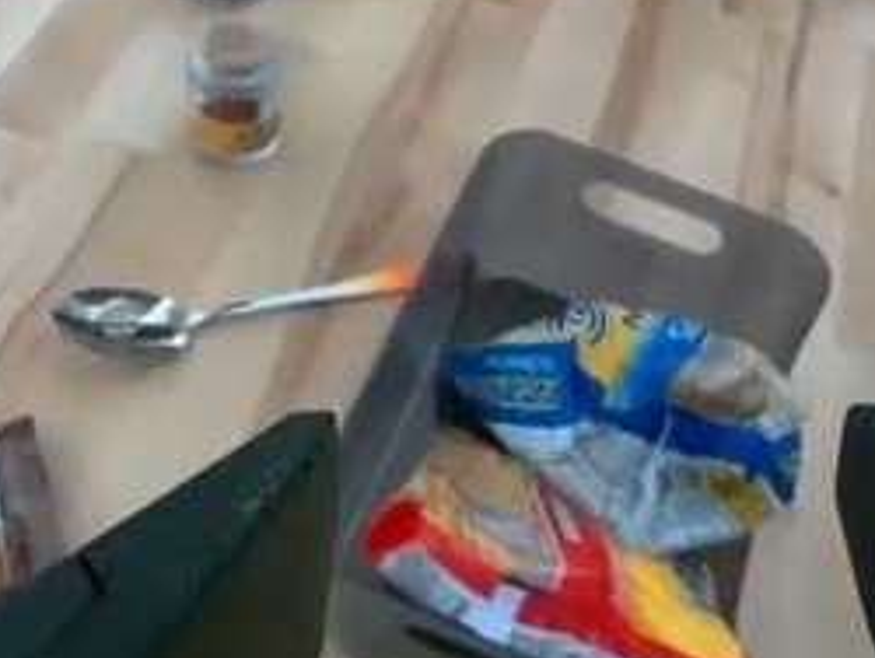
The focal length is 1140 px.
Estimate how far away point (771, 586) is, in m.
0.429
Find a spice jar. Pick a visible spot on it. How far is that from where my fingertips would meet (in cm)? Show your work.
Where the fingertips would meet: at (598, 454), depth ≈ 11.0 cm
Spice jar: at (239, 64), depth ≈ 46.7 cm
Ahead = object depth - fingertip depth = 46.7 - 11.0 = 35.7 cm
Right of the fingertips ≈ -11.4 cm
Down from the fingertips ≈ -9.8 cm
Distance = √(ahead² + right² + down²) = √(35.7² + (-11.4)² + (-9.8)²) = 38.7 cm
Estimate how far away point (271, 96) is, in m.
0.485
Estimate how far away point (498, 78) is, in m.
0.572
